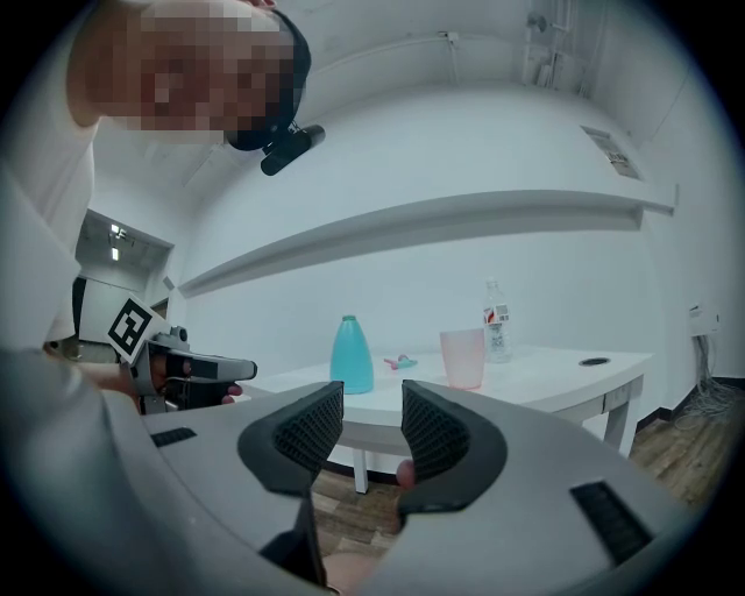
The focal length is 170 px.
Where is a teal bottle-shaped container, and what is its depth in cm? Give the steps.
Pixel: (350, 354)
Edge pixels: (332, 354), (369, 354)
Span in the image = 369 - 332 = 37 px
Real span ≈ 6.6 cm
Depth = focal length · real span / span in the image = 170 · 6.6 / 37 = 30.3 cm
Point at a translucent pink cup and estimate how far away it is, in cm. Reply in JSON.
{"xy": [461, 346], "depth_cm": 24.9}
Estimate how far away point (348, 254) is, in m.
1.046
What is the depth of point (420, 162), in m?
0.844
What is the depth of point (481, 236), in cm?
80.4
